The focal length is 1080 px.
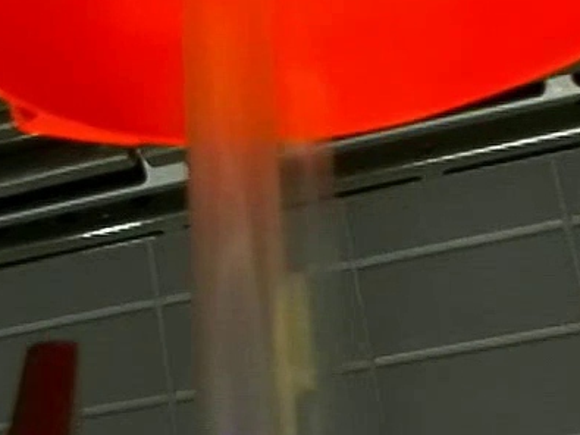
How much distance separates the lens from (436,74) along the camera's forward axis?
0.271 meters

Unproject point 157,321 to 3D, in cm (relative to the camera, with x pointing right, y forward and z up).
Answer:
(-6.6, 52.5, -5.1)

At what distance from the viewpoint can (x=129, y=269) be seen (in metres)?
0.535

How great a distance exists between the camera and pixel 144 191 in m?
0.498

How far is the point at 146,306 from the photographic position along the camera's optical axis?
52.8 cm

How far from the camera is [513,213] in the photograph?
0.509 metres

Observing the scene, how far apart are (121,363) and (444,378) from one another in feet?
0.509

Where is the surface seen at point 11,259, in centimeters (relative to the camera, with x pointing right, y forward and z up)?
(-13.9, 52.5, -2.1)

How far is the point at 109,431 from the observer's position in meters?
0.516

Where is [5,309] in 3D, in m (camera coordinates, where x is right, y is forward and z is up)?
(-0.147, 0.541, -0.047)

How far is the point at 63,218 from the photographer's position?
1.678 feet

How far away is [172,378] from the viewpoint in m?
0.516

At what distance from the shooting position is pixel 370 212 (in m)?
0.521
